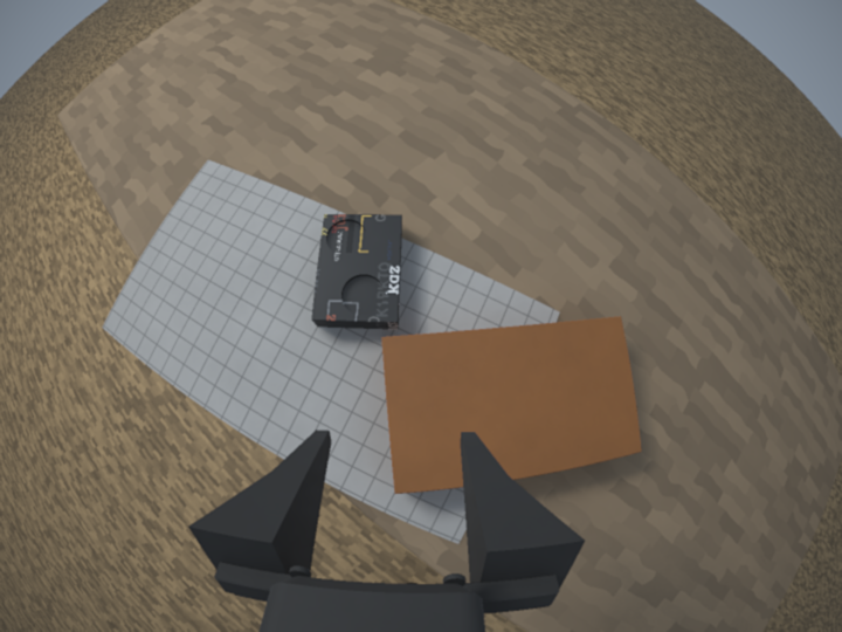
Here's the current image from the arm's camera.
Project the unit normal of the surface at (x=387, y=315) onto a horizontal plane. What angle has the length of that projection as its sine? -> ~2°
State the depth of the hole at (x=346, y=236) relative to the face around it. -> ~0.4 cm
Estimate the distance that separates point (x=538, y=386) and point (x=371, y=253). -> ~18.5 cm
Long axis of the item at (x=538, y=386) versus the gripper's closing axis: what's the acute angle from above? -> ~5°
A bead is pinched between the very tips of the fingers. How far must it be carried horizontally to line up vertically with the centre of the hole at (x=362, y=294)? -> ~11.9 cm
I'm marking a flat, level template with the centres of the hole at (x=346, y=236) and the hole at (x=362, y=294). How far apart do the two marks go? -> ~5.9 cm
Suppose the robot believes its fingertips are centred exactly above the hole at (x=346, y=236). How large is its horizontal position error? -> ~17.7 cm
